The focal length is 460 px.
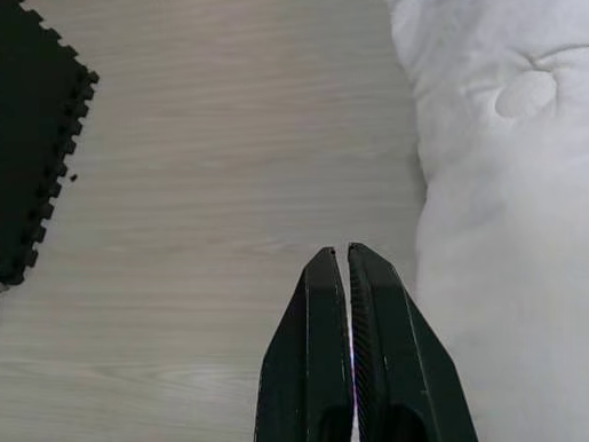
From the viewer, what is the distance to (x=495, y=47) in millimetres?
269

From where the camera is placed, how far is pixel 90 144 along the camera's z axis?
1.11 meters

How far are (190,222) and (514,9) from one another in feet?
2.45

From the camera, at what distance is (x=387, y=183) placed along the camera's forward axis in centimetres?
84.2

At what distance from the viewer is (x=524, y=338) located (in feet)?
0.63

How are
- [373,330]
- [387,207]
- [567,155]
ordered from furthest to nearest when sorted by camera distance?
[387,207] → [567,155] → [373,330]

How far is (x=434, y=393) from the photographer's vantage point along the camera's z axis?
0.228ft

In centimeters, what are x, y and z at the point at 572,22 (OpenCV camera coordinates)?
(15.0, -10.7, 24.4)

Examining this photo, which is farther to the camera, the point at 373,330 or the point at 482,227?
the point at 482,227

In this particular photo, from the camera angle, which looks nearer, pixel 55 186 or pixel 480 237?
pixel 480 237

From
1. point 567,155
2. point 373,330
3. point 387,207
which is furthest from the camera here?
point 387,207

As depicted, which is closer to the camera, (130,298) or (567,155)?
(567,155)

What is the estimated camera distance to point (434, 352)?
7.5 centimetres

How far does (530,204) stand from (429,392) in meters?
0.17

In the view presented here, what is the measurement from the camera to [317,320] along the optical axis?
80 mm

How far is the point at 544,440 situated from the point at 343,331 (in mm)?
138

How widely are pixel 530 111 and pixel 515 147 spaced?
2.2 centimetres

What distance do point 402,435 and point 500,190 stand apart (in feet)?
0.60

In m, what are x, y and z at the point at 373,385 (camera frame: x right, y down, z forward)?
(0.012, 0.025, 0.072)

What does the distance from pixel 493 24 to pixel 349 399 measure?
0.918ft

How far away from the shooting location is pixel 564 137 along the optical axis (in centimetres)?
21.6

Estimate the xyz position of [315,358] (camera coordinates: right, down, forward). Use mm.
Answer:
(3, 21, 73)

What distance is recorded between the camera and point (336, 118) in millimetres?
941
